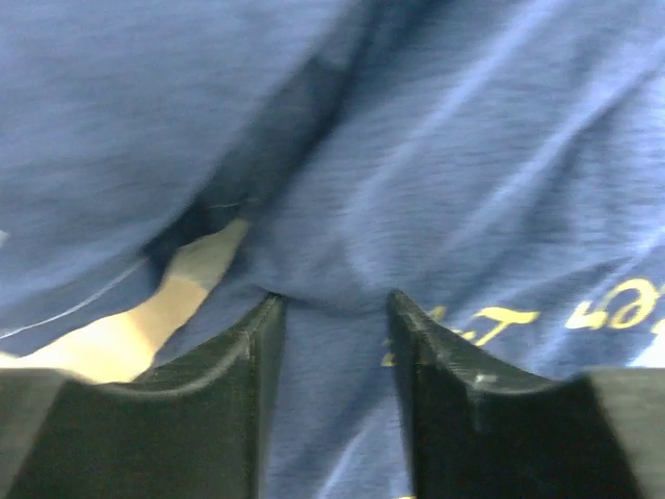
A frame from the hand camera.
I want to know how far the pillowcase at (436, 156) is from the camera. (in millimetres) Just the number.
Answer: 114
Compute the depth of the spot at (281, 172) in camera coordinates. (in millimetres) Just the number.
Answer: 119
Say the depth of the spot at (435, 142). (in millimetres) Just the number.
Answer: 112
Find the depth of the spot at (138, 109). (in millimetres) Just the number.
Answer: 89
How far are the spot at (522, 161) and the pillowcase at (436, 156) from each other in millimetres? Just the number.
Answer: 27
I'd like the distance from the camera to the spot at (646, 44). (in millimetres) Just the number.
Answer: 111
